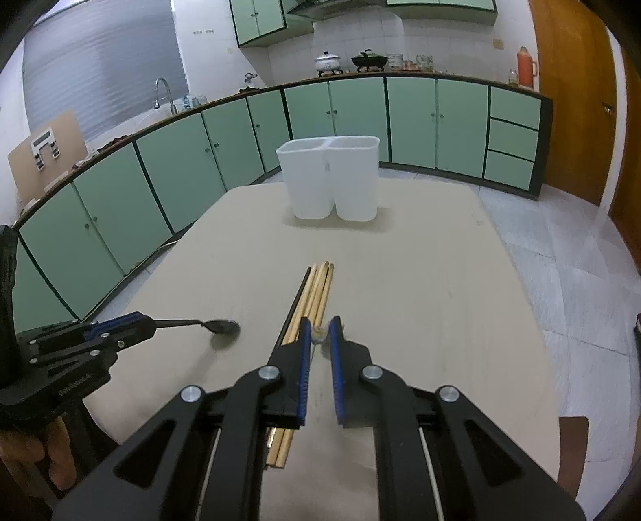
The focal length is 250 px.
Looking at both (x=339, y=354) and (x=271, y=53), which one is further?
(x=271, y=53)

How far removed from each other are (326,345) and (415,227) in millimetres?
230

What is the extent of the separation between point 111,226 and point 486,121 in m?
2.386

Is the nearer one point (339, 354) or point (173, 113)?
point (339, 354)

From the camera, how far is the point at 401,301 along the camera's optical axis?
0.261 metres

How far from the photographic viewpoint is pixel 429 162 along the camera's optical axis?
1.627m

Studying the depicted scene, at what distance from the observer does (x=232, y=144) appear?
159.7 cm

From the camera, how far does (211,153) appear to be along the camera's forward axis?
4.834 feet

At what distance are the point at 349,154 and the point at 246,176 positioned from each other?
1.692 meters

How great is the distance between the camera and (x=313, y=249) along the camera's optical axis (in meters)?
0.354

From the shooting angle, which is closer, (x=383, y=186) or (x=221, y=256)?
(x=221, y=256)

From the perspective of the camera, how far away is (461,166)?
1497mm

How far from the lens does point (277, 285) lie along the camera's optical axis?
309mm

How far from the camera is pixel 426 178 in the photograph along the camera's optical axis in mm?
1642

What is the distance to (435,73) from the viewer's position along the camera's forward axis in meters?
1.162

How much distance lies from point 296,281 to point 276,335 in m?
0.078

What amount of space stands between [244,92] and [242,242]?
5.828ft

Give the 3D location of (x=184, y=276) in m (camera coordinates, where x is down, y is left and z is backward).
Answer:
(0.024, 0.214, -0.353)

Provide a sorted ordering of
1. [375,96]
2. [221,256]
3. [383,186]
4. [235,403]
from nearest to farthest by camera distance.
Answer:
[235,403] → [221,256] → [383,186] → [375,96]

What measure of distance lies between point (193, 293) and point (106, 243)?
4.177 feet

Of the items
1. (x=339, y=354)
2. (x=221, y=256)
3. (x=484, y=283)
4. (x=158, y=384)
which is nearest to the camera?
(x=339, y=354)

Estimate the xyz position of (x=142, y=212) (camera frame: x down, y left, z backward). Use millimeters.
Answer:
(-292, 1068, -1205)

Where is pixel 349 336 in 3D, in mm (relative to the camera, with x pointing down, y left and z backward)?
(75, -29, -240)
